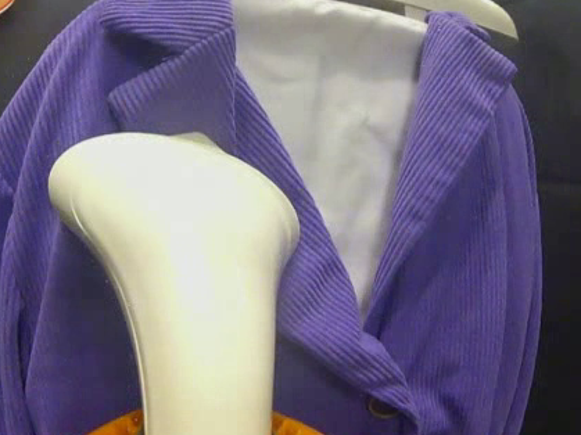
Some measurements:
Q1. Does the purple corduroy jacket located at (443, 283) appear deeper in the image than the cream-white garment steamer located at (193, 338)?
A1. Yep

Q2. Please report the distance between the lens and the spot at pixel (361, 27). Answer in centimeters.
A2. 23.8 cm

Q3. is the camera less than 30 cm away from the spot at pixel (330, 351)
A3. Yep

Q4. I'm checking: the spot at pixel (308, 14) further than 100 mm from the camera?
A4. Yep

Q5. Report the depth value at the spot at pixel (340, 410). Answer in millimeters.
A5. 210 mm

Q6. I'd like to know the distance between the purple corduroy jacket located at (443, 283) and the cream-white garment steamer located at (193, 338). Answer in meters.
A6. 0.165 m

